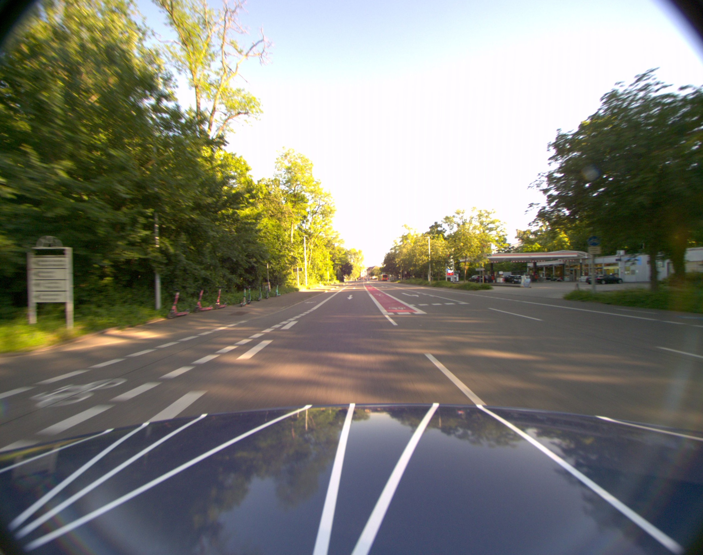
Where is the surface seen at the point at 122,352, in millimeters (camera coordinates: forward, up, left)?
(6307, -1836, 5881)

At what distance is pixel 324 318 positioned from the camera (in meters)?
10.7

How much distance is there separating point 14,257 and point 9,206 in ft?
8.12

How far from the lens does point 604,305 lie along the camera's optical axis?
12282mm

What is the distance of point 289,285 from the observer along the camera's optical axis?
32563 mm

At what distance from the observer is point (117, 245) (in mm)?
7514

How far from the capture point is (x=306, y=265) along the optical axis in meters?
45.3

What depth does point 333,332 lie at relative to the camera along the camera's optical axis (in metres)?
7.69

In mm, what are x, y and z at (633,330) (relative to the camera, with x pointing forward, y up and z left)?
(6816, -1393, -7739)

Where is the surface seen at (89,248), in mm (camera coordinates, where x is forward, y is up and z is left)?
(8543, 1106, 9098)

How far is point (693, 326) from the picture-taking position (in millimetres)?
7421

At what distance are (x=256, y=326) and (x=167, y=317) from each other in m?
3.85

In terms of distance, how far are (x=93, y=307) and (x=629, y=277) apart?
5776 cm

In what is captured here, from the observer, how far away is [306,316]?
11399 mm

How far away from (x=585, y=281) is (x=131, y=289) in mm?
51021

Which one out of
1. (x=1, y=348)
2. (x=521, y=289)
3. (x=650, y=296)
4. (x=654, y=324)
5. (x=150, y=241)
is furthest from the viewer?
(x=521, y=289)

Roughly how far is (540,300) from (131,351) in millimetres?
19135

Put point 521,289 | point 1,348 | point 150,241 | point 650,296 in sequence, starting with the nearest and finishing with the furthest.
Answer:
point 1,348 → point 150,241 → point 650,296 → point 521,289

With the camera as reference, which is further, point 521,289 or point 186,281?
point 521,289

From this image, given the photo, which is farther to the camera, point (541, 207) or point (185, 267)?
point (541, 207)

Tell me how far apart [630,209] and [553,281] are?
39.8 metres

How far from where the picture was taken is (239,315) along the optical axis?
11929 mm

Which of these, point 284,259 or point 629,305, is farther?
point 284,259
